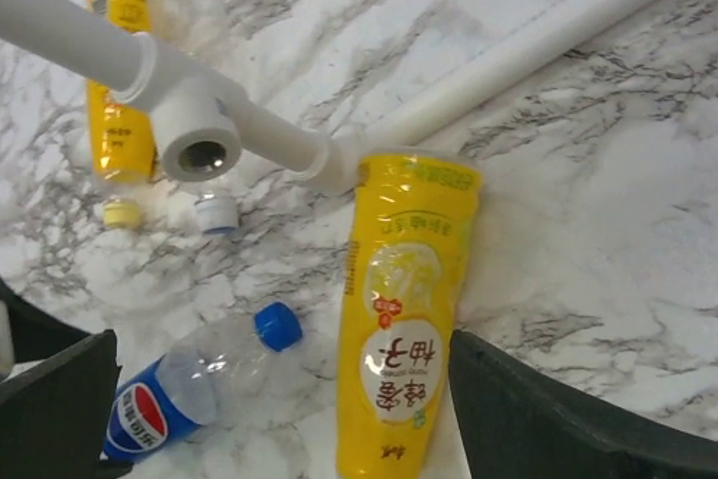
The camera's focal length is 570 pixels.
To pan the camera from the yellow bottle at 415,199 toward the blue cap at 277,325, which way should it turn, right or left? Left
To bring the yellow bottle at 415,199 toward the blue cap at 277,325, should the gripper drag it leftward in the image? Yes
